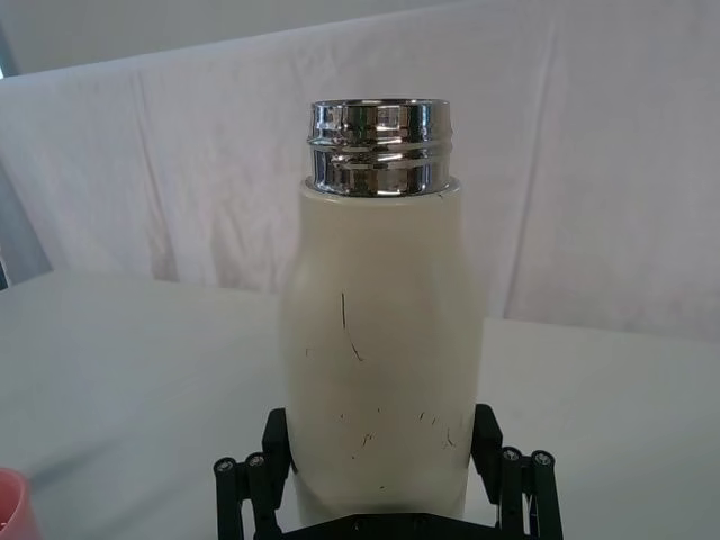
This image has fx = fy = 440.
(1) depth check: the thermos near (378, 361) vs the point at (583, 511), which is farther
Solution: The point at (583, 511)
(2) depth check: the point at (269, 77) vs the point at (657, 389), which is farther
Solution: The point at (269, 77)
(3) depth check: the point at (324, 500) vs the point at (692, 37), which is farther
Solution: The point at (692, 37)
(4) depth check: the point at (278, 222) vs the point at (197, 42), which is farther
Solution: The point at (197, 42)
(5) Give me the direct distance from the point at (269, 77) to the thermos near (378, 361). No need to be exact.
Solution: 51 centimeters
